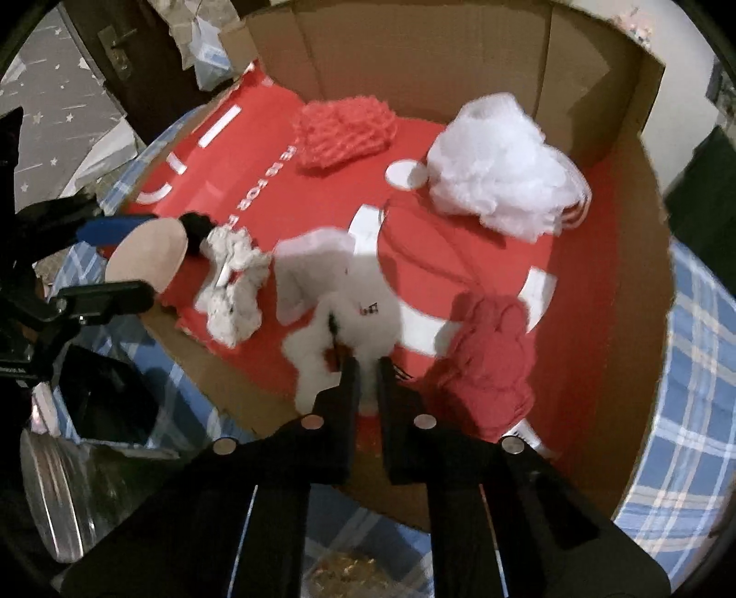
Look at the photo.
Distance from camera to point column 518, row 336: does it exceed 0.046 m? True or false?
Answer:
True.
If I drew a straight line from point column 475, row 422 to point column 263, row 69, how long would it be?
Answer:
Between point column 475, row 422 and point column 263, row 69, the distance is 0.366 m.
Tell me the distance between the camera and point column 140, row 269.
Answer:
Point column 140, row 269 sits 0.103 m from the camera.
the depth at point column 263, row 69?
Answer:
From the lens, point column 263, row 69 is about 0.229 m away.
point column 598, row 276 vs point column 273, row 169, which is further away
Answer:
Measured from the camera, the farther of point column 598, row 276 and point column 273, row 169 is point column 273, row 169.
Based on this photo, what's the distance between point column 451, row 261 and point column 518, row 336?
Answer:
From point column 451, row 261 to point column 518, row 336 it is 0.067 m.
What's the distance to point column 451, row 261 from the camera position?
Answer:
The z-distance from the camera to point column 451, row 261 is 0.165 m.
Would point column 475, row 422 be more than 0.2 m from the camera in this shot? True or false?
Answer:
False.
